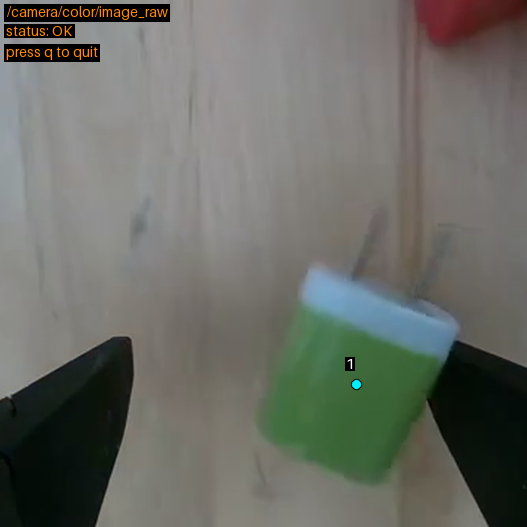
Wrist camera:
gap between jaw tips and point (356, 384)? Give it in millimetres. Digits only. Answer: 26
